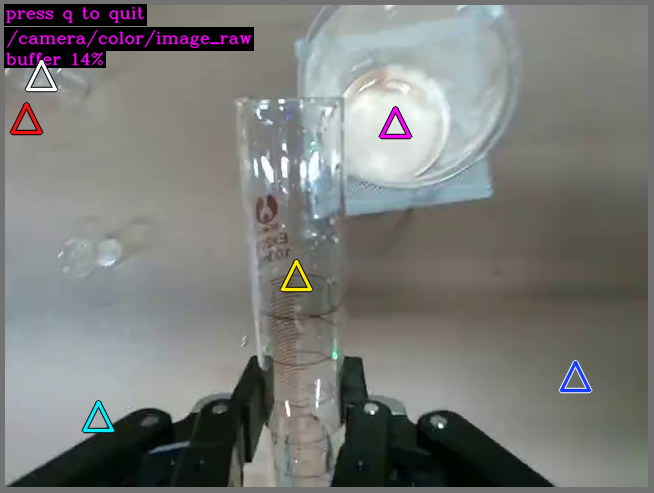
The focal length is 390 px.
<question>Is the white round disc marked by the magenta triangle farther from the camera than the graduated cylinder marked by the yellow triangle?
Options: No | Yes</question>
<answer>Yes</answer>
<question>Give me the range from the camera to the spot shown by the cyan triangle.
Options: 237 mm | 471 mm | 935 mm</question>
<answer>471 mm</answer>
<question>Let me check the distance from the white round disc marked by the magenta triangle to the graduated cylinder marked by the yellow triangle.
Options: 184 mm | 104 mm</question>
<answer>184 mm</answer>
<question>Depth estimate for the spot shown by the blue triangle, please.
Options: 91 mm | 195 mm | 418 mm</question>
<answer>418 mm</answer>
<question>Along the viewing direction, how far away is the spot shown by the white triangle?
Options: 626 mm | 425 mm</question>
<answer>425 mm</answer>
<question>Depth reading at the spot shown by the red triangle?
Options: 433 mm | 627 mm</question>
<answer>433 mm</answer>
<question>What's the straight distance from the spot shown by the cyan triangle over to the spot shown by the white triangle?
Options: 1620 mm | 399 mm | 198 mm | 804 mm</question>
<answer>399 mm</answer>
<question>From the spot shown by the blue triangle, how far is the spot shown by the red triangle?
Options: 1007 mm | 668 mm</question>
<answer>668 mm</answer>
